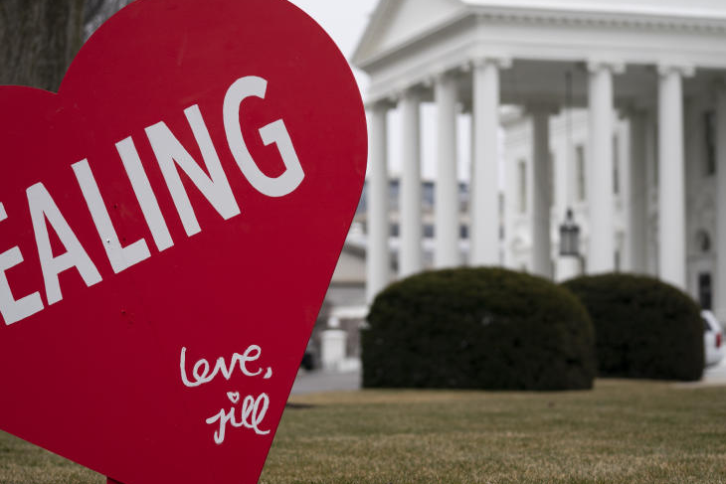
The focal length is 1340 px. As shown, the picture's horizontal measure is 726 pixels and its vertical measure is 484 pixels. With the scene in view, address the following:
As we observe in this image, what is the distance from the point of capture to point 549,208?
166 ft

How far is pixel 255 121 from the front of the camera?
6.37m

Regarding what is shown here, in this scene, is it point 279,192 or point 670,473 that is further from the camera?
point 670,473

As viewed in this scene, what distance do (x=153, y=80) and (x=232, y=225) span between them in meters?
0.80

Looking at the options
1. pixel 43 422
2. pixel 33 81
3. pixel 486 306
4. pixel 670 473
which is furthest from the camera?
pixel 486 306

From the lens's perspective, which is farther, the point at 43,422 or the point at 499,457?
the point at 499,457

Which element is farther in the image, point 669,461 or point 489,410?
point 489,410

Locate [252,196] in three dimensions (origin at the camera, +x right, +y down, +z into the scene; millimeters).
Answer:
(-528, -218, 6384)

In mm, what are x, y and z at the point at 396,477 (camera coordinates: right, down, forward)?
(198, 1406, 8039)

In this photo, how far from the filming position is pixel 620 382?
947 inches

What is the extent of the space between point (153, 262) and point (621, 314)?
19810mm

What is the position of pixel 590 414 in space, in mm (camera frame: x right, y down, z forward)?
(2352, 1791, 13972)

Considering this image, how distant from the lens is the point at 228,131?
6.36 metres

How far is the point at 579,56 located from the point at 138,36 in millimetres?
38242

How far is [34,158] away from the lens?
636 centimetres

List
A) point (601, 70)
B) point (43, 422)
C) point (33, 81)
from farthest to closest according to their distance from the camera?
point (601, 70) → point (33, 81) → point (43, 422)

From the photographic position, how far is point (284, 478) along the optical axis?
8.05 meters

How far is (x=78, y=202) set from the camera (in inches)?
250

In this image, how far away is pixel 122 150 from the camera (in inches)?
252

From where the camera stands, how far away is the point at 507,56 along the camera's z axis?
141ft

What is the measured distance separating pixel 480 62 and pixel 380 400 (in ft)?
82.7

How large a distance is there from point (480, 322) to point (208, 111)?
50.6ft

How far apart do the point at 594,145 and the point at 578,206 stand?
16.0 meters
